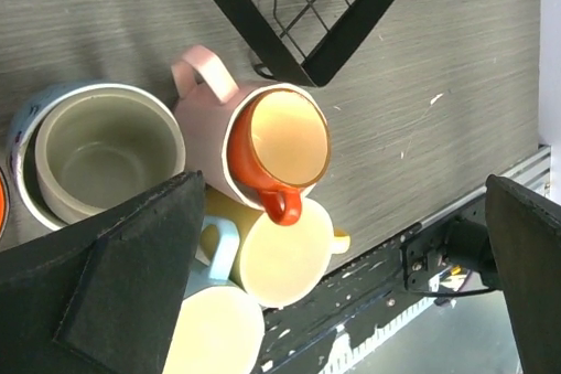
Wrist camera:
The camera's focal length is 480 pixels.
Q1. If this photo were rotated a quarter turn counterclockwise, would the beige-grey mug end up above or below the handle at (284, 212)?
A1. below

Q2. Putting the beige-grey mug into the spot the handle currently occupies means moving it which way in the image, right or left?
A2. right

